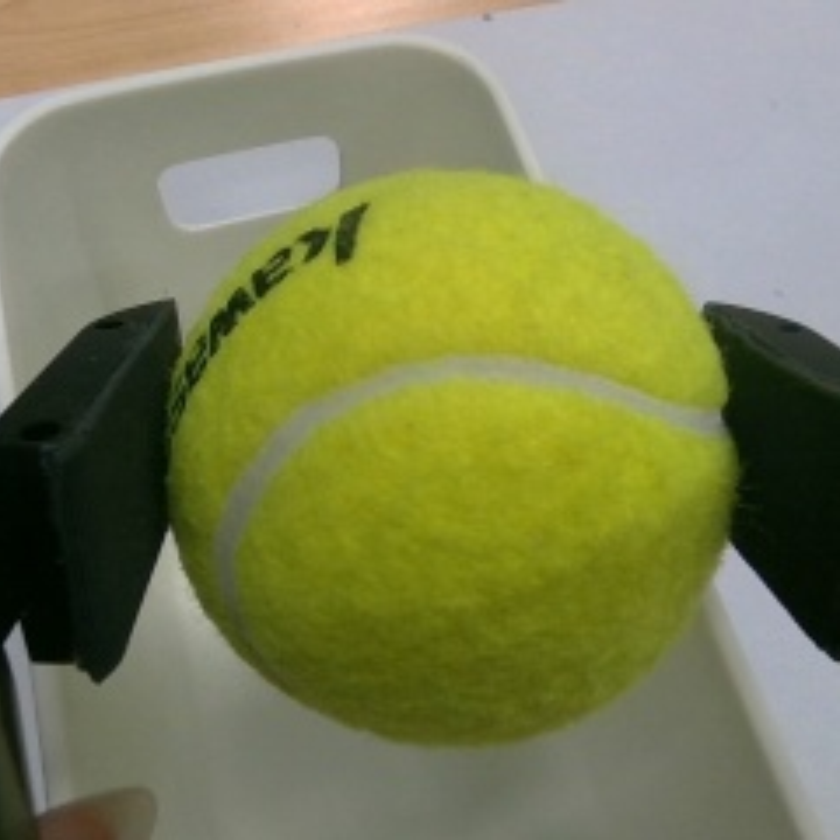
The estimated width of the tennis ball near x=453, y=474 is 2.6 inches.
